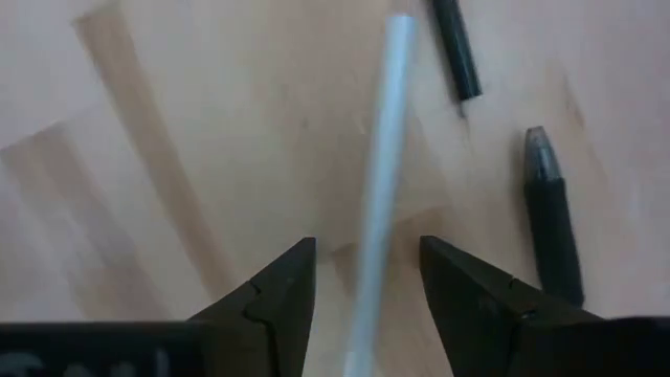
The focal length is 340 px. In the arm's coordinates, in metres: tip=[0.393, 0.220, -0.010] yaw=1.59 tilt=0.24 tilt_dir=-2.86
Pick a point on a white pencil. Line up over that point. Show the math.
White pencil: pixel (381, 179)
Where the gripper would land: (369, 247)
Error right in the image ≈ 0.003 m
Error up in the image ≈ 0.022 m
Image right, in the arm's axes = (cos(yaw), sin(yaw)) = (cos(1.59), sin(1.59)) = (-0.019, 1.000)
Image up, in the arm's axes = (-sin(yaw), cos(yaw)) = (-1.000, -0.019)
Move = error right · image right + error up · image up = 0.003 · (-0.019, 1.000) + 0.022 · (-1.000, -0.019) = (-0.022, 0.003) m
New position = tip + move = (0.393, 0.220) + (-0.022, 0.003) = (0.371, 0.223) m
Distance to move = √((-0.022)² + 0.003²) = 0.022 m
Lined up to begin with (within 0.02 m)? 0.022 ≥ 0.02, so no
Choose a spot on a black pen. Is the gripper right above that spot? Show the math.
Black pen: pixel (553, 226)
Where the gripper would land: (369, 247)
Error right in the image ≈ 0.054 m
Error up in the image ≈ 0.009 m
Image right, in the arm's axes = (cos(yaw), sin(yaw)) = (cos(1.59), sin(1.59)) = (-0.019, 1.000)
Image up, in the arm's axes = (-sin(yaw), cos(yaw)) = (-1.000, -0.019)
Move = error right · image right + error up · image up = 0.054 · (-0.019, 1.000) + 0.009 · (-1.000, -0.019) = (-0.010, 0.054) m
New position = tip + move = (0.393, 0.220) + (-0.010, 0.054) = (0.383, 0.274) m
Distance to move = √((-0.010)² + 0.054²) = 0.055 m
Lined up (within 0.02 m)? 0.055 ≥ 0.02, so no
